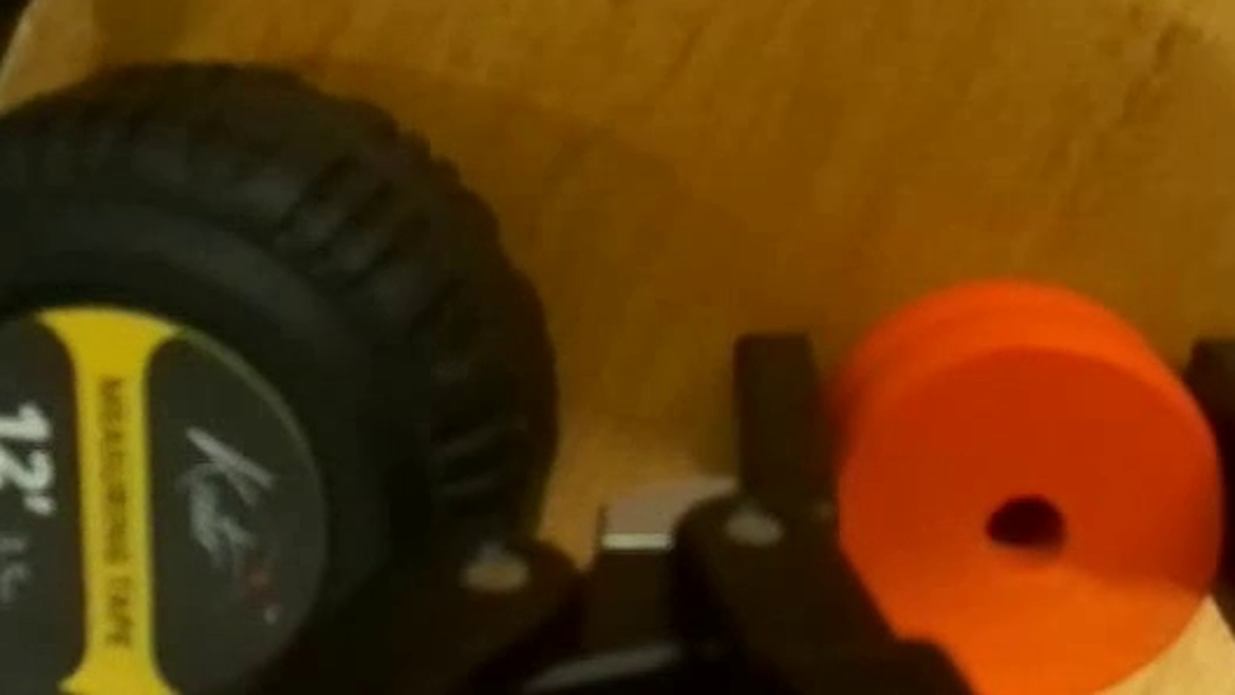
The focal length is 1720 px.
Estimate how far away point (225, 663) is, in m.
0.142
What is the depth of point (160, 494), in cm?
13.8
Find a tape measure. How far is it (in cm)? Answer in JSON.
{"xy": [167, 384], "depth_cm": 13.5}
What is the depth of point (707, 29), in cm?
16.3
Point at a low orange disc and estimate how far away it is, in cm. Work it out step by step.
Pixel: (1030, 466)
Edge pixels: (909, 307), (1142, 666)
Span in pixels = √((1142 − 909)² + (666 − 307)²) = 428 px
Physical span ≈ 3.9 cm
Depth = focal length × physical span ÷ span in pixels = 1720 × 3.9 ÷ 428 = 15.7 cm
